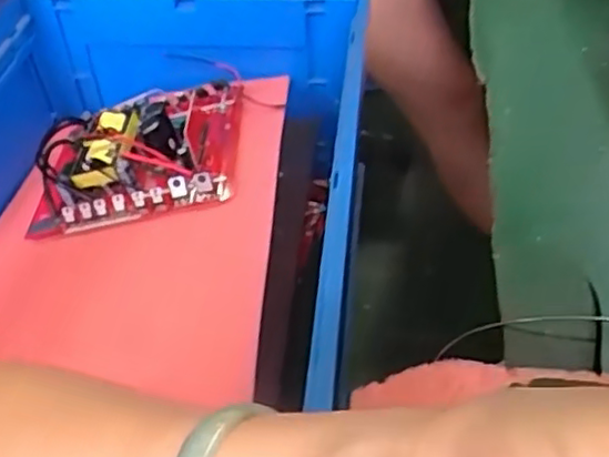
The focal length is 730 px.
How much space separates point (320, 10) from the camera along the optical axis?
2.293 ft

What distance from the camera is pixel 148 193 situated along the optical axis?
625 mm

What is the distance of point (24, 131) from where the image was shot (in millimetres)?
770

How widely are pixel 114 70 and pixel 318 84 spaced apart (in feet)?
0.752

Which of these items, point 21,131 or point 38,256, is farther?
point 21,131

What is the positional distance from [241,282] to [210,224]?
58mm

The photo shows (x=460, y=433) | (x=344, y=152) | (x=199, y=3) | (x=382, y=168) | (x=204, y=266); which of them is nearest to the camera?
(x=460, y=433)

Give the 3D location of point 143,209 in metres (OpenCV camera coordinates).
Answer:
(-0.140, -0.017, 0.627)

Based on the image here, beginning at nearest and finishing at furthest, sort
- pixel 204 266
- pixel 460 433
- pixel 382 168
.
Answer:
1. pixel 460 433
2. pixel 204 266
3. pixel 382 168

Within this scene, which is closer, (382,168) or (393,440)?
(393,440)

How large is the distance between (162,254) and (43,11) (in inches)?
11.86

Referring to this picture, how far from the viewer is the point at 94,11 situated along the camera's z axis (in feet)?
2.423

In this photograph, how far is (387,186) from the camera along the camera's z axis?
156.7 cm

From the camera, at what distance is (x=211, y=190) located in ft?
2.015

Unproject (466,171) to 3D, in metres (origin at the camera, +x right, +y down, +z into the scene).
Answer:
(0.268, -0.095, 1.214)

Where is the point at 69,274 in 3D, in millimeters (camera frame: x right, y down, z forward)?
(-214, 42, 653)

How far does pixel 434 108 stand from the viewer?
3.630 ft

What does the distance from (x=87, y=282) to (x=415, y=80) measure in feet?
1.978

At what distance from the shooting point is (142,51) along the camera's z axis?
30.36 inches

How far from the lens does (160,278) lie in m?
0.641

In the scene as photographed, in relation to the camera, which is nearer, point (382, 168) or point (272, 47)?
point (272, 47)

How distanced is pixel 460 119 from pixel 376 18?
19.8 centimetres

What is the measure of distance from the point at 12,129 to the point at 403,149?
898 millimetres
